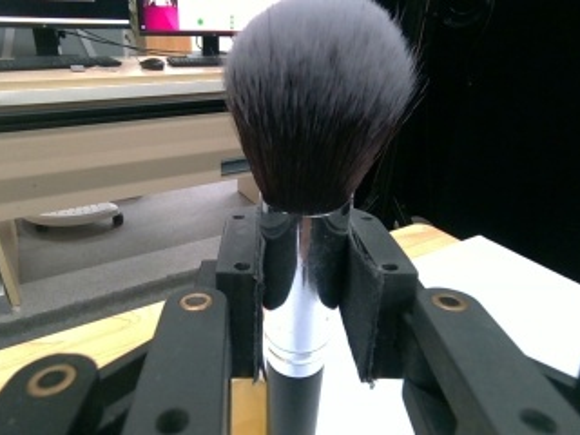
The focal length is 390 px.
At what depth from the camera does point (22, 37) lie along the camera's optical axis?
157.3 centimetres

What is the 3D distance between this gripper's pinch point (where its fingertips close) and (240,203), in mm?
2011

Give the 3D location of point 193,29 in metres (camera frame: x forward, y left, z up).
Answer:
(1.551, 0.392, 0.755)

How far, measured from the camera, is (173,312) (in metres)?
0.066

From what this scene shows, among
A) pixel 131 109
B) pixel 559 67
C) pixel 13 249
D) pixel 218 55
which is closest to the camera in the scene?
pixel 131 109

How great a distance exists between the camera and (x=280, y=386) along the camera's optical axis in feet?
0.379

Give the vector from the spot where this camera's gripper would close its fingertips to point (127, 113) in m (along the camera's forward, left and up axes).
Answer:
(0.841, 0.408, 0.269)

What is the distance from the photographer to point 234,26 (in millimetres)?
1608

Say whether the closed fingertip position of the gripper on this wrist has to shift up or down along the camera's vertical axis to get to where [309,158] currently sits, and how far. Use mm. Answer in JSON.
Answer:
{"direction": "up", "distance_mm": 19}

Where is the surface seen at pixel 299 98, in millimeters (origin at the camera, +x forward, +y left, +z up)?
(71, -2, 21)

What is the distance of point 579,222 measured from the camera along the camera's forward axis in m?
1.232

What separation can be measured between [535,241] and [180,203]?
1.570 metres

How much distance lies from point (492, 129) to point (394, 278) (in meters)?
1.529

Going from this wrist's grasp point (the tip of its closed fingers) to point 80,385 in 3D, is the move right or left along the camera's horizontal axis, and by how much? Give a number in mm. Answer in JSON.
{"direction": "left", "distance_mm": 30}

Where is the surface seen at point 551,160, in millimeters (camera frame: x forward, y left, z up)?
(1264, -800, 175)

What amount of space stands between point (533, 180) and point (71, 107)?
1.387m

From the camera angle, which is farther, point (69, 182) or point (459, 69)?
point (459, 69)

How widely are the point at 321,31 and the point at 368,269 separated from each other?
1.78 inches

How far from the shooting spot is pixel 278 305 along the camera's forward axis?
9.5 cm

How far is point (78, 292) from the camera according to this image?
136.2cm

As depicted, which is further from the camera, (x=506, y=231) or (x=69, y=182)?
(x=506, y=231)

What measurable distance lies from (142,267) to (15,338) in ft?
1.614

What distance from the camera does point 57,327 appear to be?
120.9 cm

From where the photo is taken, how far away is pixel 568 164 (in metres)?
1.225

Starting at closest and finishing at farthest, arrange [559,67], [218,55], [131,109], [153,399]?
[153,399] < [131,109] < [559,67] < [218,55]

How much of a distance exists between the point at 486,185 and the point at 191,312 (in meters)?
1.594

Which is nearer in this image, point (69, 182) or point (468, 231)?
point (69, 182)
